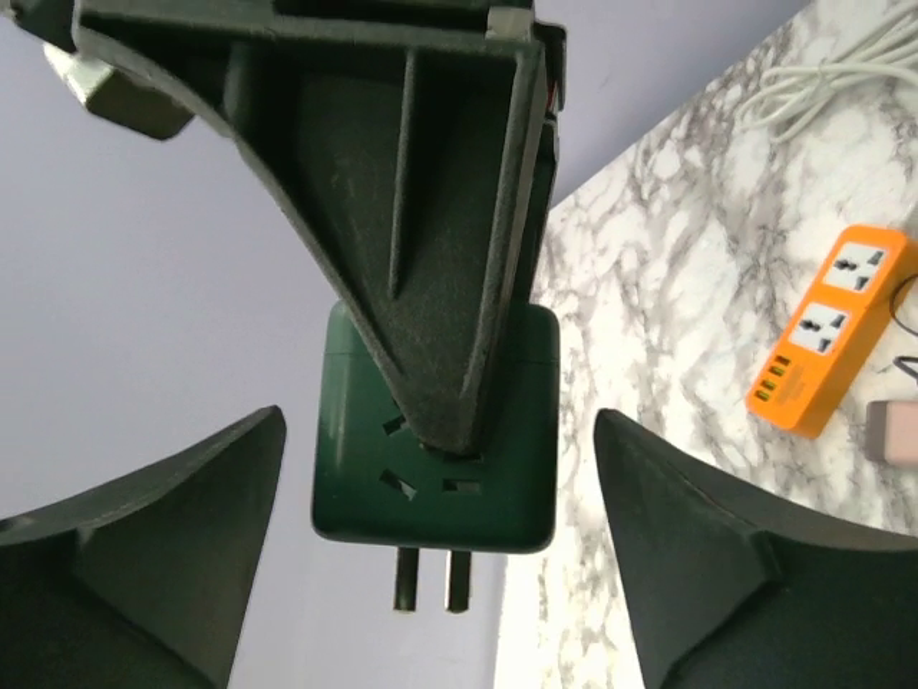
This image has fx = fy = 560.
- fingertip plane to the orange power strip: 19.3 cm.
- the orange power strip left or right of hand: Right.
